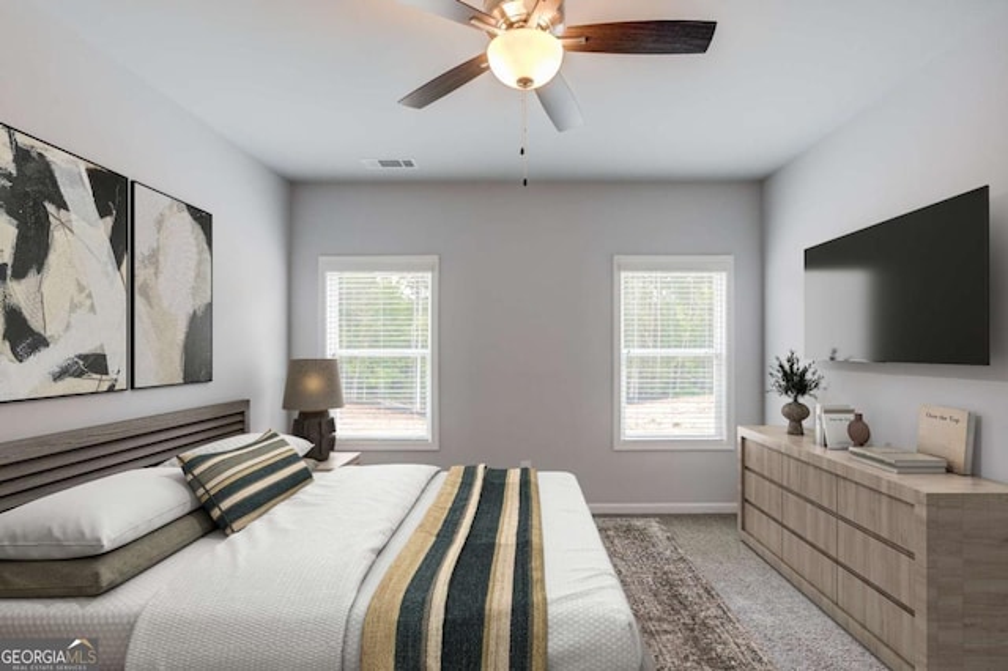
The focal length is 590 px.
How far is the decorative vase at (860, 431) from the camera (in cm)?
317.6
